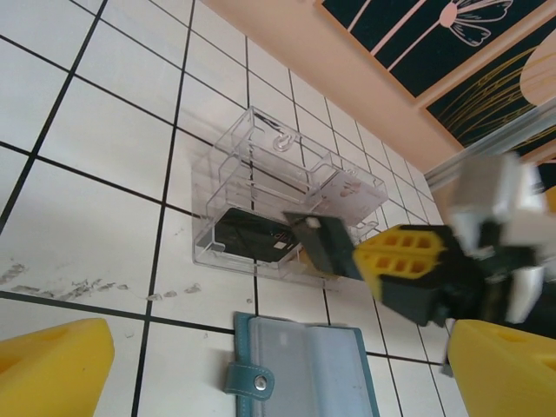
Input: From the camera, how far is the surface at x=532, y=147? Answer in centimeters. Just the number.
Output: 80.7
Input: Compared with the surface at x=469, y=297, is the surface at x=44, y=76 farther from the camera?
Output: Yep
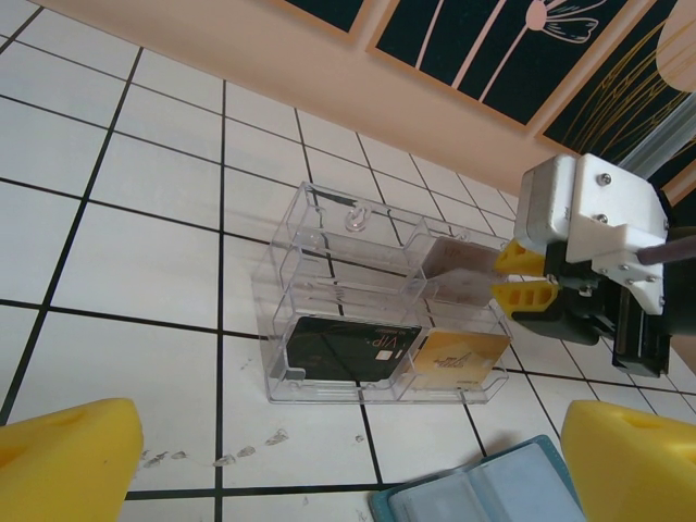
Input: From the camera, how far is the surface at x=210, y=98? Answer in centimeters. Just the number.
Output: 50.2
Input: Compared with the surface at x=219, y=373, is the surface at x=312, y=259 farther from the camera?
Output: Yep
